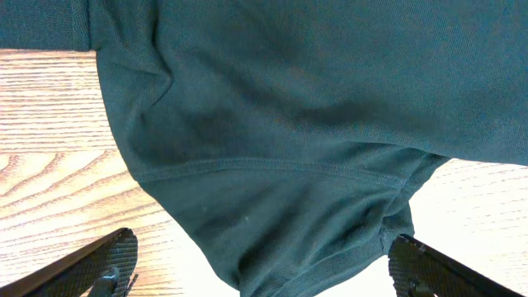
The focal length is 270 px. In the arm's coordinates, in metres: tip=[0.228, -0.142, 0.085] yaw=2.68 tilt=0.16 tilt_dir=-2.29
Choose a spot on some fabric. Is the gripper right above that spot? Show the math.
Fabric: pixel (294, 106)
Spot straight below the gripper: (258, 158)
Error right in the image ≈ 0.022 m
Error up in the image ≈ 0.036 m
Image right, in the arm's axes = (cos(yaw), sin(yaw)) = (cos(2.68), sin(2.68)) = (-0.895, 0.445)
Image up, in the arm's axes = (-sin(yaw), cos(yaw)) = (-0.445, -0.895)
Move = error right × image right + error up × image up = 0.022 × (-0.895, 0.445) + 0.036 × (-0.445, -0.895) = (-0.036, -0.022) m
Goal = tip + move = (0.228, -0.142) + (-0.036, -0.022) = (0.192, -0.164) m
Distance to move = √((-0.036)² + (-0.022)²) = 0.042 m
Lined up (within 0.02 m)? 0.042 ≥ 0.02, so no
